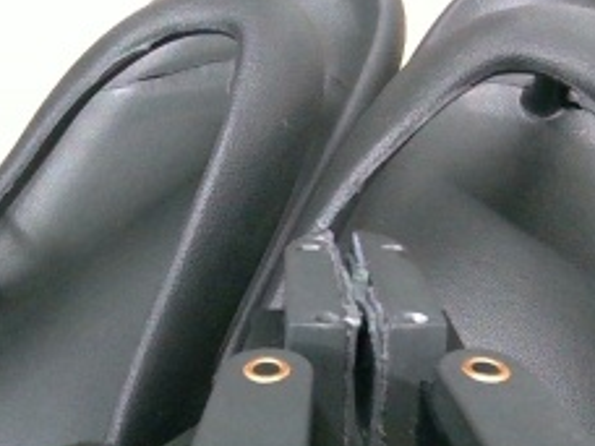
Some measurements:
### How far from the surface at x=350, y=342 is the surface at x=319, y=363? Tell me briefly.
I get 0.005 m.

### How far from the surface at x=400, y=332 is the surface at x=544, y=288? Tell me briefly.
I get 0.086 m.

### How far from the surface at x=460, y=199 is the surface at x=270, y=363? Tell me briefly.
I get 0.111 m.

### Looking at this photo, what's the depth of the surface at x=544, y=288? Tell me briefly.
I'd say 0.147 m.

### Work out how much farther the surface at x=460, y=199 lies from the camera than the surface at x=270, y=363 does. Tell me briefly.
My estimate is 0.095 m.

### Would the surface at x=350, y=342 be more than 0.06 m from the camera in this shot?
Yes.

